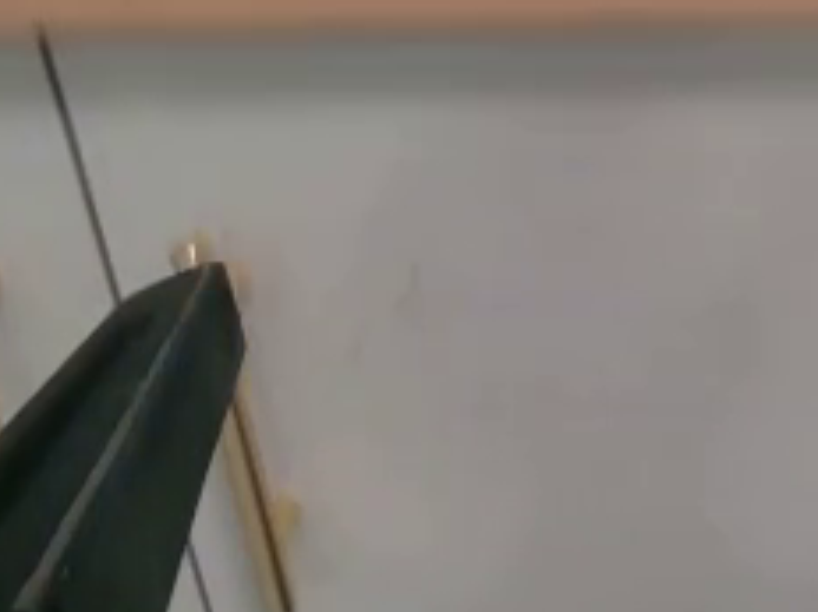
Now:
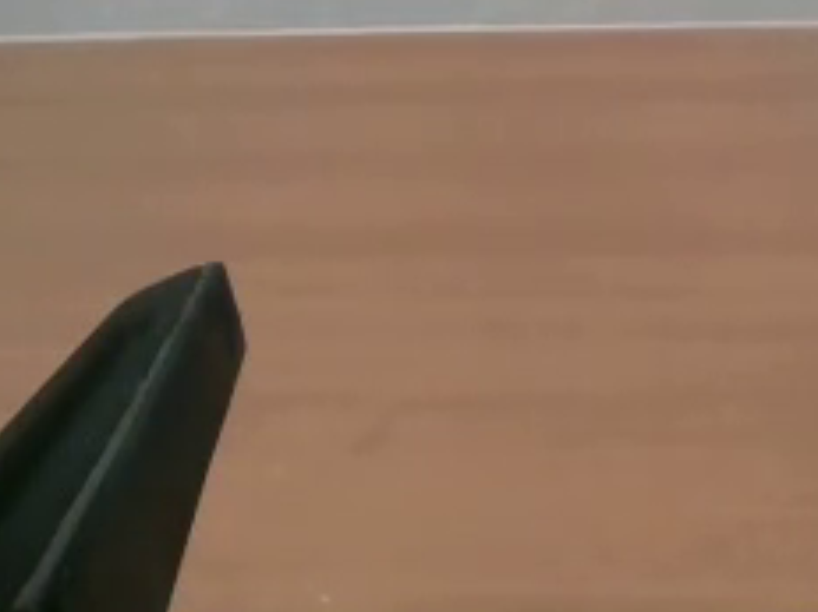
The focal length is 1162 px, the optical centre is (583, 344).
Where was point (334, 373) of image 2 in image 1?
out of view
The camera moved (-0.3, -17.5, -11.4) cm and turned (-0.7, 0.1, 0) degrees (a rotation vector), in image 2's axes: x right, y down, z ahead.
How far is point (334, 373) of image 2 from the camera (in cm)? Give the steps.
In image 1: out of view, so can't triangulate
Estimated depth ≈ 48.0 cm
